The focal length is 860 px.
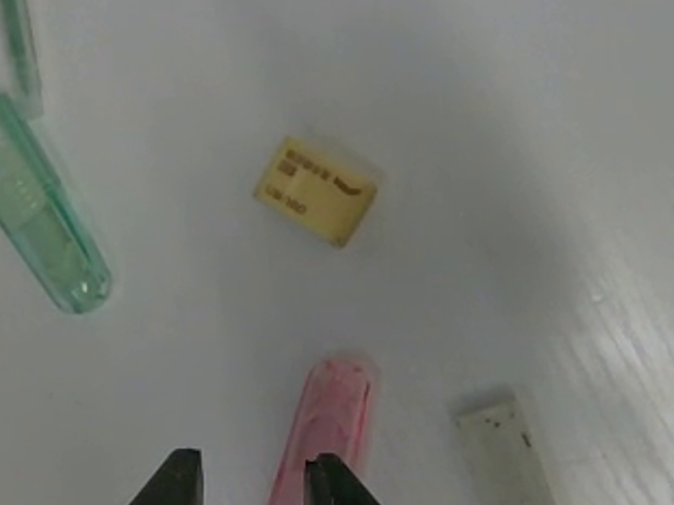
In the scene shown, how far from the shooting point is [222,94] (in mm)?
288

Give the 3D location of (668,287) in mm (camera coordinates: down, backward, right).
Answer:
(11, -257, 96)

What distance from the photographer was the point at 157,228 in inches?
11.40

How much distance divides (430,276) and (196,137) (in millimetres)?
91

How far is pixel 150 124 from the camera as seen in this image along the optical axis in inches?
11.52

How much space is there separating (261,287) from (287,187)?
34 mm

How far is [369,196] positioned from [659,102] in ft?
0.288

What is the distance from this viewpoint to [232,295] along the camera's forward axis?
28.3 cm

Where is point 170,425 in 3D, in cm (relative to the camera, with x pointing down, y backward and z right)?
(5.9, -28.4, -5.7)

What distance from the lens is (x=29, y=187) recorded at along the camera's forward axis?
11.45 inches

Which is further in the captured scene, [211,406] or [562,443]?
[211,406]

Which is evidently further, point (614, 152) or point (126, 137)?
point (126, 137)

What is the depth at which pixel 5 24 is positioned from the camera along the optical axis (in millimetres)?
305

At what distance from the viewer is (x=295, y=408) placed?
0.276 metres

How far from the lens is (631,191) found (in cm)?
26.1

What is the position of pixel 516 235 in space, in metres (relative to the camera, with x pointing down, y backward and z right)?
(-0.005, -0.267, 0.054)

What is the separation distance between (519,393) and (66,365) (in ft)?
0.507

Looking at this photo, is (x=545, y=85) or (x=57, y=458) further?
(x=57, y=458)

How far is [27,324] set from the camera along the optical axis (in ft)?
0.975

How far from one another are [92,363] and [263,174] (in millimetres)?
89

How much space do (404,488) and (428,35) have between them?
0.466 ft
